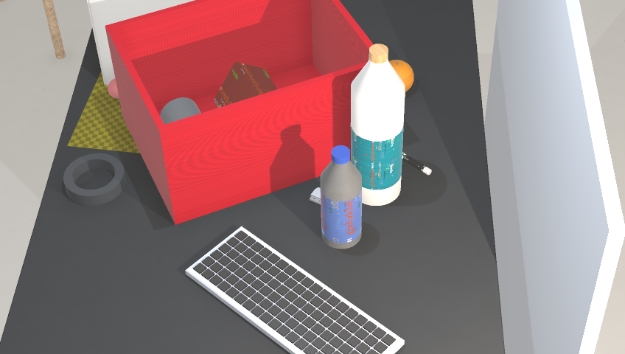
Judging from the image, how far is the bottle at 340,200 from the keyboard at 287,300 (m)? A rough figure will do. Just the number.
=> 0.2
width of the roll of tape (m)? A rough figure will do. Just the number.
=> 0.1
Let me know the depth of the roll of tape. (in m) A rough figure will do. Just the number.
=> 2.0
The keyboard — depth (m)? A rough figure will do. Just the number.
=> 1.8
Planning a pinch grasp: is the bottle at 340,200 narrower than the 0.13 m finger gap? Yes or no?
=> yes
